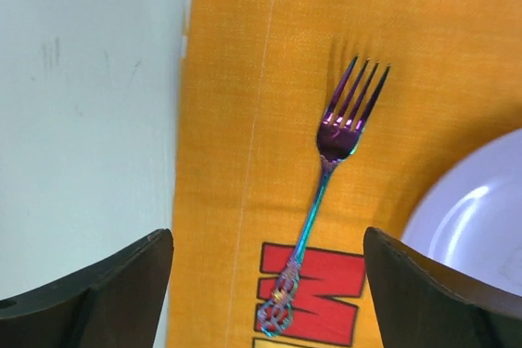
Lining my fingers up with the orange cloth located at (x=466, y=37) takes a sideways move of 4in right.
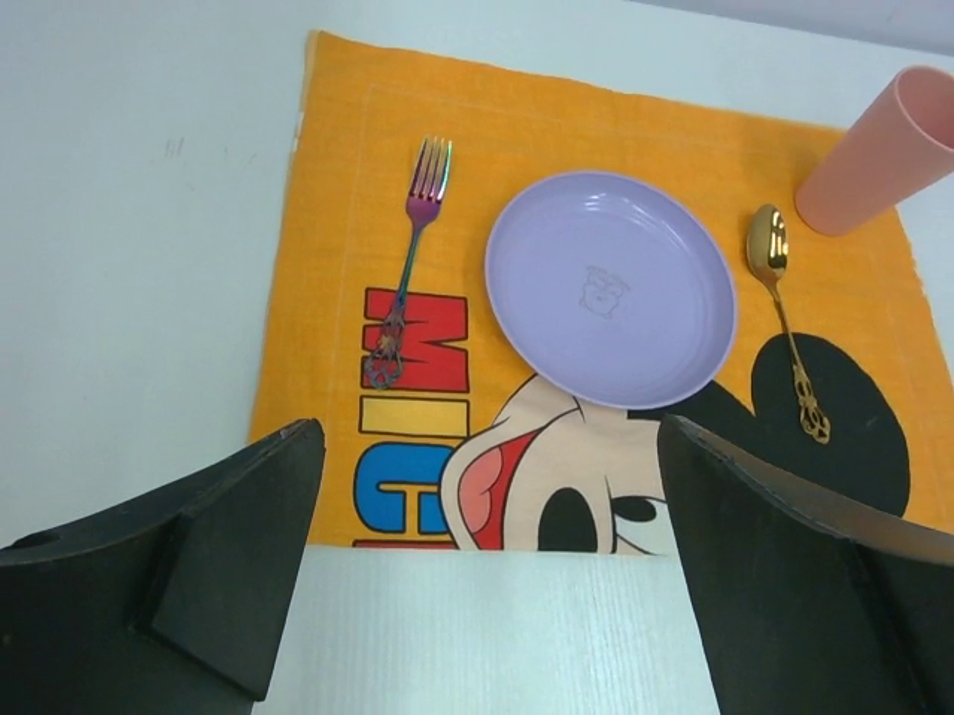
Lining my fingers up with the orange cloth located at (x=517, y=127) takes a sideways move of 1in right.
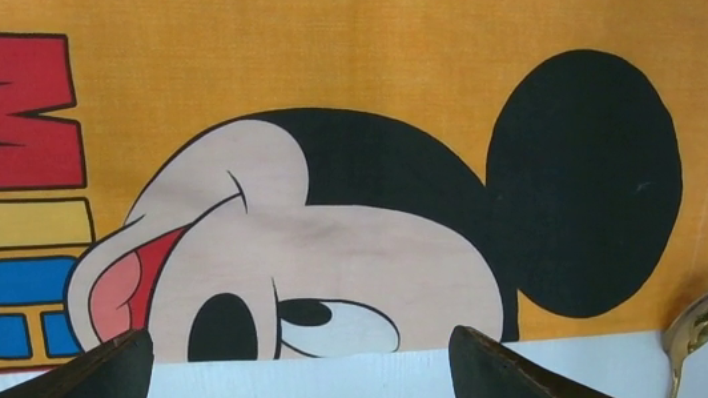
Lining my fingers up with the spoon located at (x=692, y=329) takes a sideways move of 10in right.
